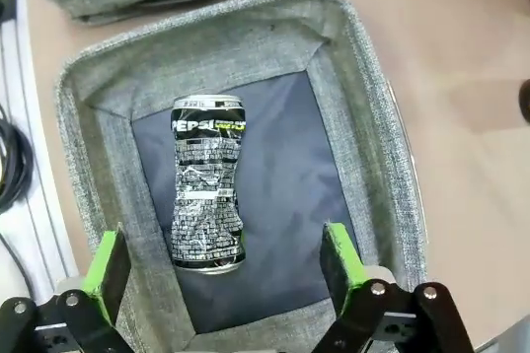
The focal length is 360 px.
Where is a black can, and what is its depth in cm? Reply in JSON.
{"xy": [208, 122], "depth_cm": 25.3}
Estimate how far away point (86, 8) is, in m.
0.264
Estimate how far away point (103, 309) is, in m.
0.099
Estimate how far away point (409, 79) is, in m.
0.304
